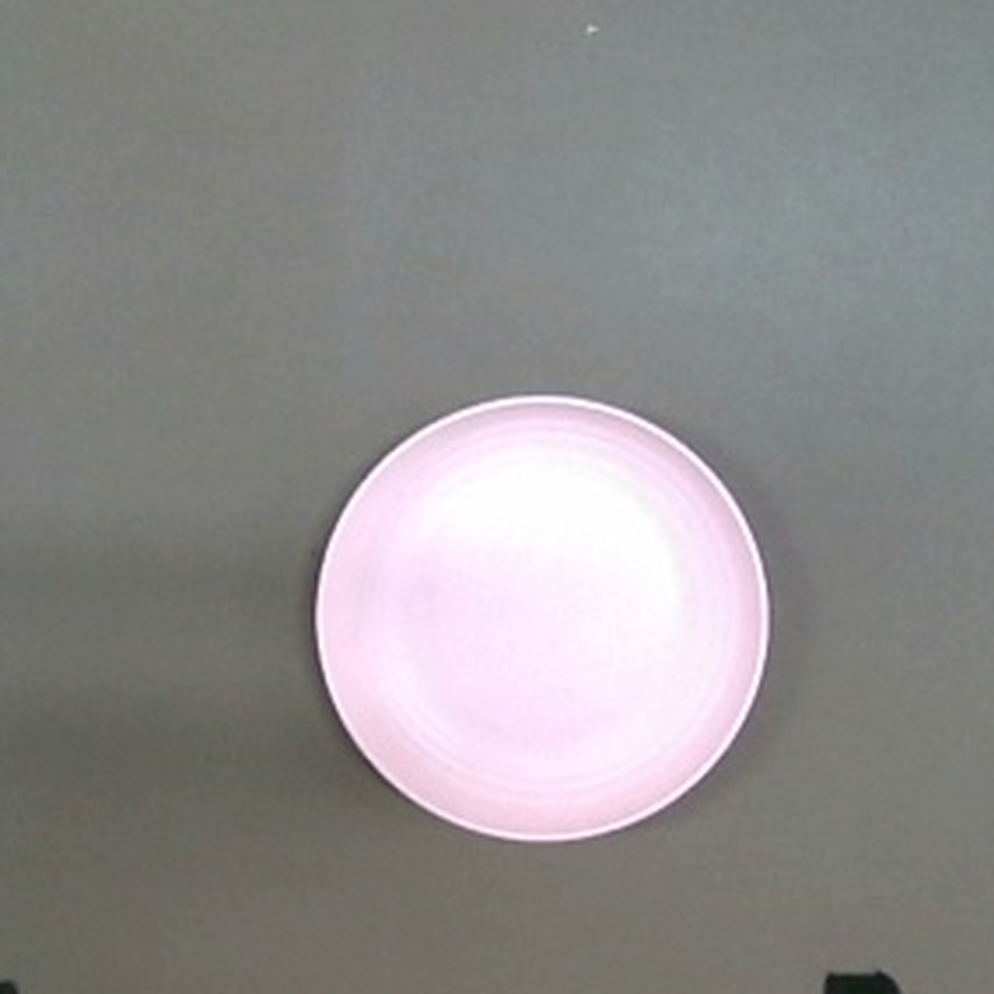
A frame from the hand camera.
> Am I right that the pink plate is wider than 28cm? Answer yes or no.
No
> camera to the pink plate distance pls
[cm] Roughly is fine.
60cm
